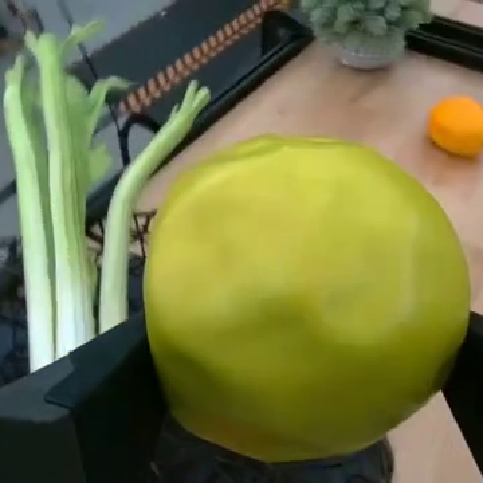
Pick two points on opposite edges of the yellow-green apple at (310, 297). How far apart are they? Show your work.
Real size ≈ 6.2 cm
Opposite edges: (145, 297), (468, 297)
Size in the image = 468 - 145 = 323 px
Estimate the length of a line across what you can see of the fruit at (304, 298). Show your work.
Real size ≈ 6.2 cm
Opposite edges: (144, 298), (468, 298)
Size in the image = 468 - 144 = 324 px
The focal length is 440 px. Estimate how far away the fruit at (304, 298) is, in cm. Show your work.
Depth = focal length · real size / size in the image = 440 · 6.2 / 324 = 8.4 cm
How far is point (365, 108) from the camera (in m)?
0.546
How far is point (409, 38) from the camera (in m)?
0.611
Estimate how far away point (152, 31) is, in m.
2.264
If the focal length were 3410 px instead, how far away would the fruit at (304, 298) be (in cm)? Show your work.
Depth = focal length · real size / size in the image = 3410 · 6.2 / 324 = 65.3 cm
